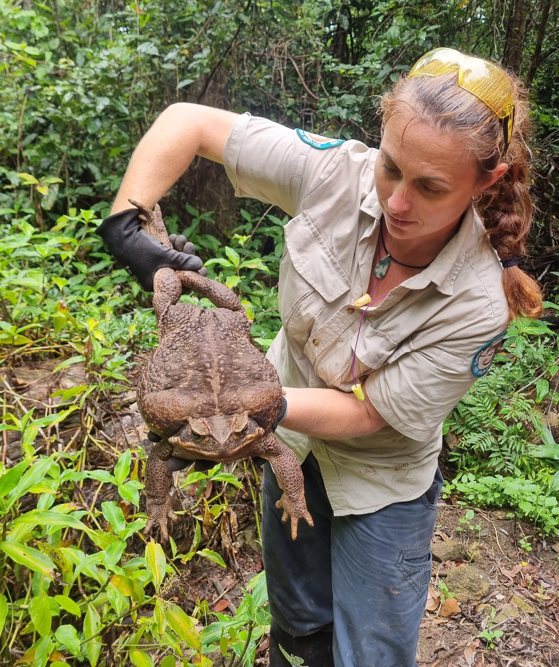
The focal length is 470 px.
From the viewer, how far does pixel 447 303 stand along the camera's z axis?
2.11m

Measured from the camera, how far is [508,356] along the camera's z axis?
5.14 meters

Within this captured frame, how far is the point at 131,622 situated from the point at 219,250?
407cm

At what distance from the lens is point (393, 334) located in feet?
7.25

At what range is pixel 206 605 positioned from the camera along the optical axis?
306cm

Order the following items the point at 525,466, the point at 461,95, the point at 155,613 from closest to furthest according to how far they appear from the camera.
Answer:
1. the point at 461,95
2. the point at 155,613
3. the point at 525,466

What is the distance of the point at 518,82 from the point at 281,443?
79.0 inches

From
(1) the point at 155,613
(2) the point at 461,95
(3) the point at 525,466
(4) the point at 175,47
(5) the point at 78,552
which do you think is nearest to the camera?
(2) the point at 461,95

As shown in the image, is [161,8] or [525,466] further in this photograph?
[161,8]

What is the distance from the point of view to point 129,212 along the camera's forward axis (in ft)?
7.24

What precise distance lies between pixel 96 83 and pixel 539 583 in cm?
688

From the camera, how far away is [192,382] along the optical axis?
1.74 meters

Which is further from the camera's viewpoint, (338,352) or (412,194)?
(338,352)

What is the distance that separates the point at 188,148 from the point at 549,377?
403 cm

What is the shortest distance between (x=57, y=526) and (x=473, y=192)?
8.54 feet

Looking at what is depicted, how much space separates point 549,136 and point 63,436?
6.25m

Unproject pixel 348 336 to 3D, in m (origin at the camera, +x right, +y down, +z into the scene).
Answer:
(0.34, 0.02, 2.29)

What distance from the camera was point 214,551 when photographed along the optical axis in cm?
347

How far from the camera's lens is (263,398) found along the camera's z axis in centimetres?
175

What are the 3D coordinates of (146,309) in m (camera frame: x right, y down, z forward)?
(-1.44, -0.25, 5.07)

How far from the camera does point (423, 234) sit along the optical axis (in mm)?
1985

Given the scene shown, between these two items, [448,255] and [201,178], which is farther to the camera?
[201,178]

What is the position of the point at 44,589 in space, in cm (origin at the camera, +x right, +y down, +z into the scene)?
(-131, 143, 262)
